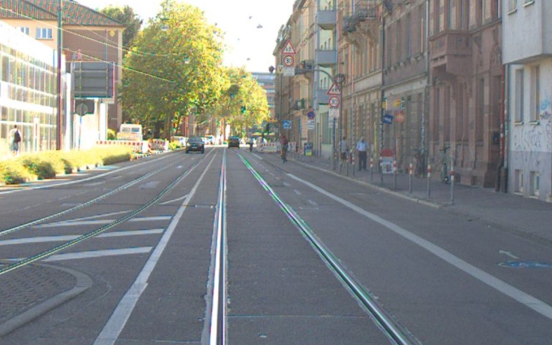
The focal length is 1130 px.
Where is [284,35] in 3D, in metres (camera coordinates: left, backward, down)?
(-0.45, -58.05, -6.71)

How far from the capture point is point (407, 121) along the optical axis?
50.8m

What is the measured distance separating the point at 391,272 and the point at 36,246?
4981mm

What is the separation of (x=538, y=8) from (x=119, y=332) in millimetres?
20588

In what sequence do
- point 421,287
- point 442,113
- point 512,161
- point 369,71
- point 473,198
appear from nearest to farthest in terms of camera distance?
point 421,287 < point 473,198 < point 512,161 < point 442,113 < point 369,71

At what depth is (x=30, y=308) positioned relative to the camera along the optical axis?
31.0 ft

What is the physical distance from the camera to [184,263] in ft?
44.1

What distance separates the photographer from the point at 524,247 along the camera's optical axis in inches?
650

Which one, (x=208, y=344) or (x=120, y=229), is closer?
(x=208, y=344)

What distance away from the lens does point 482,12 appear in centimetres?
3660

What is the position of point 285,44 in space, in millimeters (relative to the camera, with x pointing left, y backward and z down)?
(-453, -57796, -6261)

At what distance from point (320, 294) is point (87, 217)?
31.5ft

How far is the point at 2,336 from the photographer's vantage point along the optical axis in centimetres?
838

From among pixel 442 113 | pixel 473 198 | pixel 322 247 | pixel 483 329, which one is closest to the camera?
pixel 483 329

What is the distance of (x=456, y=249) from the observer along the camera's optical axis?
15950 mm

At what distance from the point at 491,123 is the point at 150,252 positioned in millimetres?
22116

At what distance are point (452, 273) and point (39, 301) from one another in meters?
5.19

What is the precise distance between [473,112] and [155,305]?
28.3 metres

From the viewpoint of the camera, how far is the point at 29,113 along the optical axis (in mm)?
67687

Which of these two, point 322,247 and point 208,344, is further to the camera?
point 322,247

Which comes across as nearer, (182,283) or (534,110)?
(182,283)

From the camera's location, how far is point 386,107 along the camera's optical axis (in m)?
57.6

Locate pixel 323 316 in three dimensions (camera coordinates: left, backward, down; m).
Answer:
(-0.40, -9.55, 1.15)
